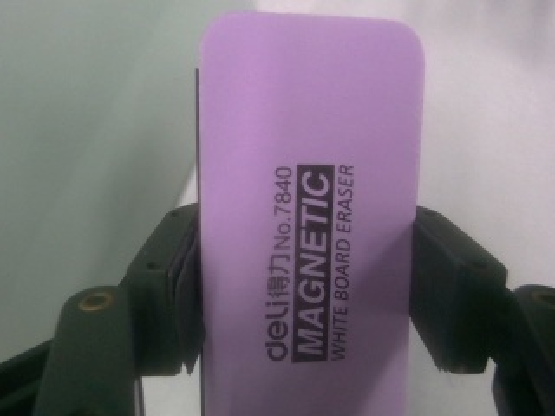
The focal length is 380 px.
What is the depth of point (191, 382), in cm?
14.5
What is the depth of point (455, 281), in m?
0.07
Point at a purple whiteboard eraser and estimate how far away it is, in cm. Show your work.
Pixel: (311, 80)
Edges: (202, 214), (413, 214)
Apparent span = 413 − 202 = 211 px
Real span ≈ 4.8 cm
Depth = focal length × real span ÷ apparent span = 380 × 4.8 ÷ 211 = 8.6 cm
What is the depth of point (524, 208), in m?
0.17
